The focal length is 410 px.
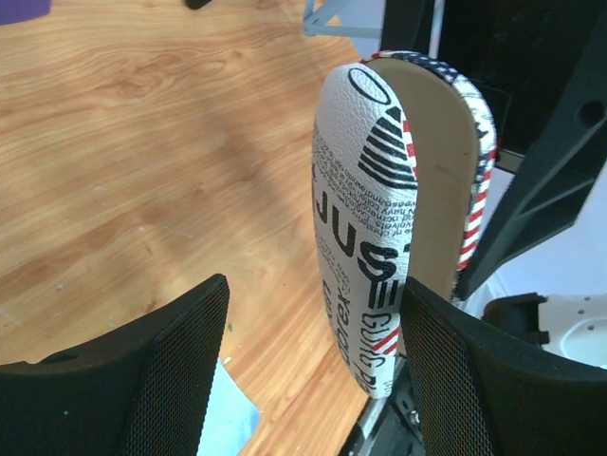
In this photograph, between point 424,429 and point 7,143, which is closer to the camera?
point 424,429

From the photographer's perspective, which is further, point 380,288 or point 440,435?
point 380,288

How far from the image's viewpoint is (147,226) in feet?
1.018

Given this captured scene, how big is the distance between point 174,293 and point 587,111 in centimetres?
27.3

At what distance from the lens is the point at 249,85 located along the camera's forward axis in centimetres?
44.3

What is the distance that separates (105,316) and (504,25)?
27.7 cm

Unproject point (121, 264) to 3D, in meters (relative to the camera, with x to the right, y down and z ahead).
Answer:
(-0.127, 0.026, 0.289)

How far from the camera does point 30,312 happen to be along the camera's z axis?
24.2cm

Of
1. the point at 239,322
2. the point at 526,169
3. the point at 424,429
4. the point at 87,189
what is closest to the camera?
the point at 424,429

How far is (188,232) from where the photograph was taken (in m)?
0.333

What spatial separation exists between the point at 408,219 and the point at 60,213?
0.245 meters

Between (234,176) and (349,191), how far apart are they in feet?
0.914

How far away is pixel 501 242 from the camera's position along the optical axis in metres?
0.162

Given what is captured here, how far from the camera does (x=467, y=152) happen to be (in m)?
0.121

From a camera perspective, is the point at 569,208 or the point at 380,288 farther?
the point at 569,208

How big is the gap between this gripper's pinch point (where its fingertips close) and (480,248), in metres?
0.068

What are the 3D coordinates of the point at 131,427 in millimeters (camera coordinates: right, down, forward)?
(-31, 36, 73)

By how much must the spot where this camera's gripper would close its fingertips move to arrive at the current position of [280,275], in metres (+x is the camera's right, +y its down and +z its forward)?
(-0.024, 0.025, 0.236)

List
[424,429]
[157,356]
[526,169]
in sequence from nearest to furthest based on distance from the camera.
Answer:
[157,356], [424,429], [526,169]

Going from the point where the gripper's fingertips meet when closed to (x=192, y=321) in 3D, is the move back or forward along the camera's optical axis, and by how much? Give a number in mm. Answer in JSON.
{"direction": "back", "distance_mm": 42}

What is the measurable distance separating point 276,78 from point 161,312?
0.422 m

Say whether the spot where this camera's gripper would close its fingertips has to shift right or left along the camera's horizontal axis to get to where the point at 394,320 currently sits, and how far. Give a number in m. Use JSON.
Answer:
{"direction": "right", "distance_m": 0.030}

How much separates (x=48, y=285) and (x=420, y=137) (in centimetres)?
23.9

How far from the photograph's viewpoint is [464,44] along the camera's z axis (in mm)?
192

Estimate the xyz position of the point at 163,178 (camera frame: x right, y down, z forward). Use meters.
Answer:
(-0.113, -0.040, 0.333)

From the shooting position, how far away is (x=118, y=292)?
0.280 meters

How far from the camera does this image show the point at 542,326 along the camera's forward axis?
389 millimetres
